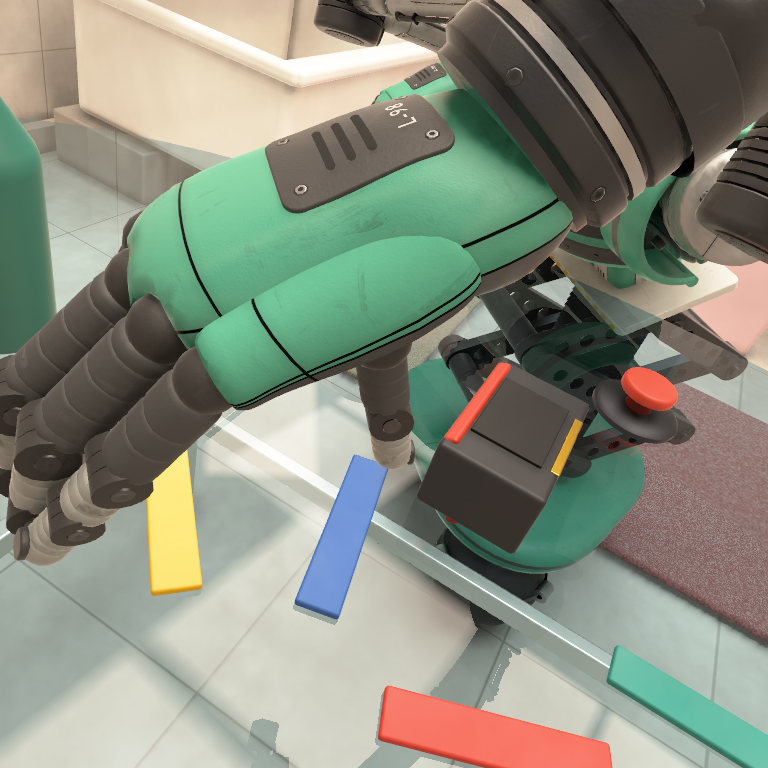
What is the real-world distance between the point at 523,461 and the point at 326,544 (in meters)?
0.143

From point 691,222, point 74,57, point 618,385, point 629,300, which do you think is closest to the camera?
point 691,222

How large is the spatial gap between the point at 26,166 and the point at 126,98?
1854 millimetres

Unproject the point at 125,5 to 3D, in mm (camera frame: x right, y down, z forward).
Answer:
(-732, -1071, 1786)

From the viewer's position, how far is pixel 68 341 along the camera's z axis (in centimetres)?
15.5

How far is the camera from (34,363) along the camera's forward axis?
0.519ft

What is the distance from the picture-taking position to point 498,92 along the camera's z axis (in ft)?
0.418

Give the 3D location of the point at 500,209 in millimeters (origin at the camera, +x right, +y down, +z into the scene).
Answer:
(24, -36, 132)

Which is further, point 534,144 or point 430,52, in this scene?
point 430,52

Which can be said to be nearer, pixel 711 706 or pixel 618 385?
pixel 711 706

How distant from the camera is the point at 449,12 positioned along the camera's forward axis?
709 mm

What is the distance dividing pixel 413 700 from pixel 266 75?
5.700 ft

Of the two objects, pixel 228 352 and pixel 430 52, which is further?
pixel 430 52

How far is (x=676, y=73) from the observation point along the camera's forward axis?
0.117 m

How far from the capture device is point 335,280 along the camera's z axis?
0.129 m

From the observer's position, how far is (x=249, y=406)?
5.22 inches

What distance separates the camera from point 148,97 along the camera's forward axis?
6.370ft

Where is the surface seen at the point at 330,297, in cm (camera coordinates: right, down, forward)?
(-1.1, -1.8, 12.8)

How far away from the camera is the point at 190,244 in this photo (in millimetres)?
138

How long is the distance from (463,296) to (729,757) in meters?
0.375

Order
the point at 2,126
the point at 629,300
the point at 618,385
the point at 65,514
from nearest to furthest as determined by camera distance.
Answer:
the point at 65,514 < the point at 2,126 < the point at 618,385 < the point at 629,300

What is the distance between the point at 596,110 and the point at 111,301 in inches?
4.56

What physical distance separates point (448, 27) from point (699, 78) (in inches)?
2.14
